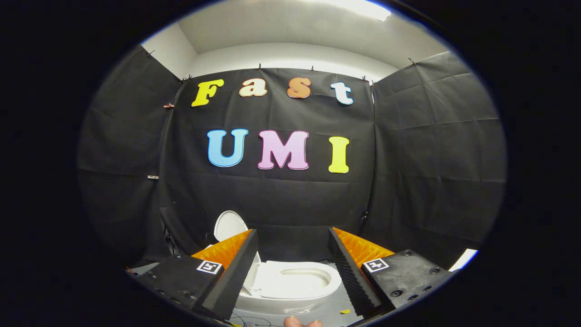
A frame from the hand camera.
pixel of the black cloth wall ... [281, 204]
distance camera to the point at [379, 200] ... 102.4 cm.
